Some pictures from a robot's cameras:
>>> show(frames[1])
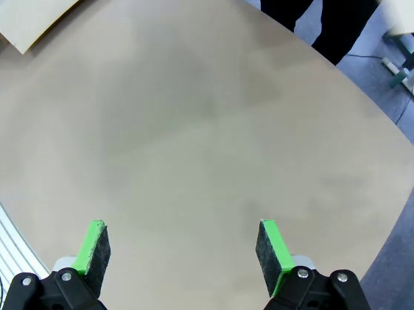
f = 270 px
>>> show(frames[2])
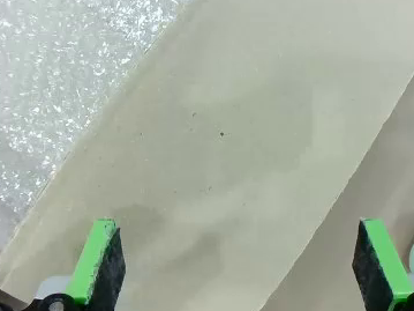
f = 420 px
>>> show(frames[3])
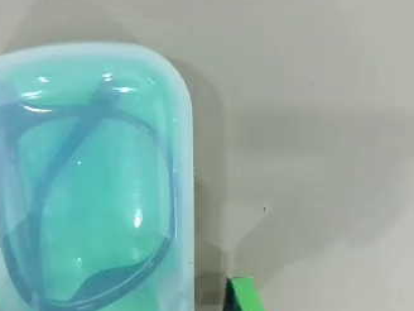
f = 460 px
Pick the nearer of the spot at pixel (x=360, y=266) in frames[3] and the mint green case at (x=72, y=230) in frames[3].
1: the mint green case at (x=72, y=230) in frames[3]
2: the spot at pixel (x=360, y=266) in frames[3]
1
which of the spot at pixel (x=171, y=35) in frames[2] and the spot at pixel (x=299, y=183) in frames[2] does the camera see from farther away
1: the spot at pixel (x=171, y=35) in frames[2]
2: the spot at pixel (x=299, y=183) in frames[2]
2
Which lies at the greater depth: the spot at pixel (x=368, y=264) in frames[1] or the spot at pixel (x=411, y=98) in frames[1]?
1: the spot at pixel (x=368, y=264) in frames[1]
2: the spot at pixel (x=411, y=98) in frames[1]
2
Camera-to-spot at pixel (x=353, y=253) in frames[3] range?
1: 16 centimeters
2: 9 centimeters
1
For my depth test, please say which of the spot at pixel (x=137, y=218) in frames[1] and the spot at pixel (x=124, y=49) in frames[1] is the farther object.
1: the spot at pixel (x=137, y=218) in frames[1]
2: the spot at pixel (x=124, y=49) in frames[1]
2
